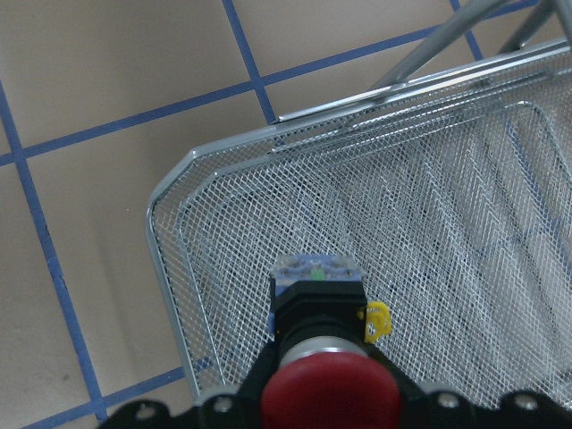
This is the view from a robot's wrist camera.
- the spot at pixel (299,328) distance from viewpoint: 15.5 centimeters.
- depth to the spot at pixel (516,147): 41.5 centimeters.
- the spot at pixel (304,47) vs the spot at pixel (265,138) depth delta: 20.0 centimeters.
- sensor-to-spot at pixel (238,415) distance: 10.5 centimeters.
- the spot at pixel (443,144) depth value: 40.8 centimeters.
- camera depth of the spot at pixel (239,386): 12.4 centimeters.
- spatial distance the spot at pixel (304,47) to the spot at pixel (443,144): 17.1 centimeters.
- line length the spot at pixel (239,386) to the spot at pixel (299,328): 3.7 centimeters.
